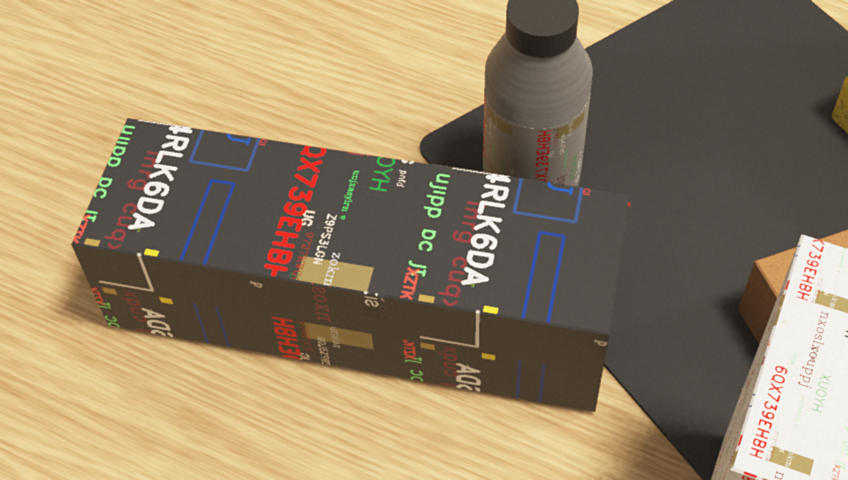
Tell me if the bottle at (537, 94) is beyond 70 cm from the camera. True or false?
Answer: False
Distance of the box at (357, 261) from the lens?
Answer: The box at (357, 261) sits about 52.2 cm away.
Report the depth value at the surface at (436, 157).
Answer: It's roughly 63.7 cm from the lens.
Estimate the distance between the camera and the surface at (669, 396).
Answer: That's 55.9 cm.
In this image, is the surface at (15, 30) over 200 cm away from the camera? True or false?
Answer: False
